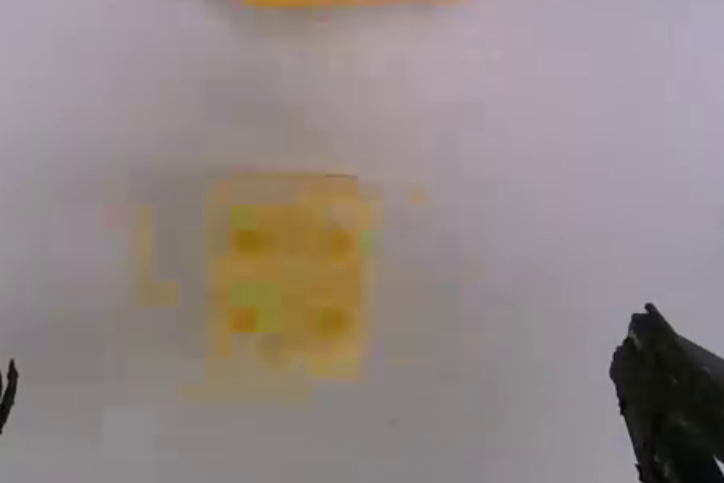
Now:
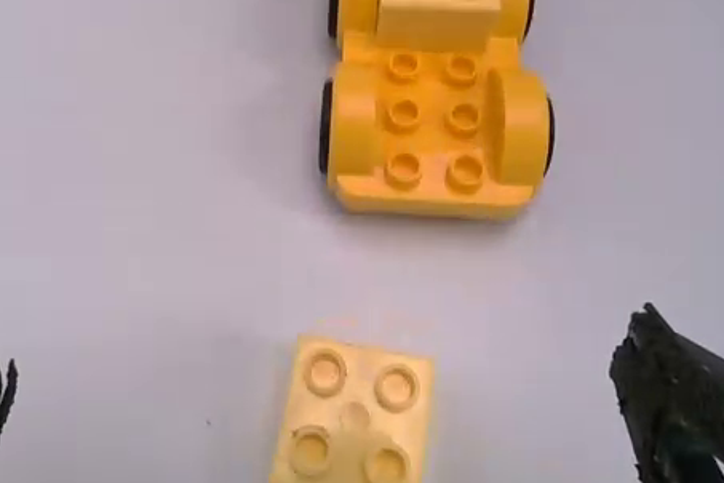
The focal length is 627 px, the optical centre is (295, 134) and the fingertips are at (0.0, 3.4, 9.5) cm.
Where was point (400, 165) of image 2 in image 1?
out of view
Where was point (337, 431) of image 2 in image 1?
[271, 291]
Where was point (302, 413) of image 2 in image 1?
[231, 275]
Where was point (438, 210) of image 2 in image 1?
[370, 2]
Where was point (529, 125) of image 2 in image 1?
out of view
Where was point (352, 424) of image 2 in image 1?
[286, 286]
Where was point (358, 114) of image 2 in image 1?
out of view
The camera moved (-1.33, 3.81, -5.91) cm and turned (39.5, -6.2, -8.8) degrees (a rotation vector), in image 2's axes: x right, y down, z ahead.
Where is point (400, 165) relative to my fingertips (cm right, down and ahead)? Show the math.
Same point in image 1: out of view, so can't triangulate
Depth ≈ 16.3 cm
Right of the camera = (x - centre x) · depth / focal length = (400 - 295) · 16.3 / 627 = 2.7 cm
Down from the camera = (y - centre y) · depth / focal length = (165 - 134) · 16.3 / 627 = 0.8 cm
Offset = (right, down, depth) - fingertips = (2.7, 0.8, 16.3) - (0.0, 3.4, 9.5) = (2.7, -2.6, 6.8) cm
Between the fingers? no
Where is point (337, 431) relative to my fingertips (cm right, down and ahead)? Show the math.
Same point in image 1: (271, 291)
Lens distortion: small
Corrected for the turn = (271, 291) rotated by (-39.5, 6.2, 8.8) degrees = (261, 975)
Disparity in y = 975 - 431 = 544 px
Pixels from centre = 975 - 134 = 841 px
Depth = (focal length · move down - pixels from centre · move ahead) / disparity = (627 · 3.81 - 841 · (-5.91)) / 544 = (2388.87 - (-4970.31)) / 544 = 7359.18 / 544 = 13.5 cm
Right of the camera = (x - centre x) · depth / focal length = (337 - 295) · 13.5 / 627 = 0.9 cm
Down from the camera = (y - centre y) · depth / focal length = (431 - 134) · 13.5 / 627 = 6.4 cm
Offset = (right, down, depth) - fingertips = (0.9, 6.4, 13.5) - (0.0, 3.4, 9.5) = (0.9, 3.0, 4.0) cm
Between the fingers? no
